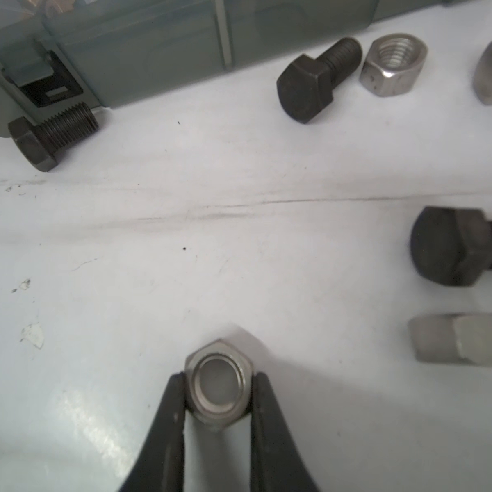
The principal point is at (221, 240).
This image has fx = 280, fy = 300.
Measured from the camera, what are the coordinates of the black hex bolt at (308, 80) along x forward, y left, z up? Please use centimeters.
11.6, -4.0, 5.9
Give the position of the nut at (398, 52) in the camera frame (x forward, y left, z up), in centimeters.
12.9, -8.6, 7.8
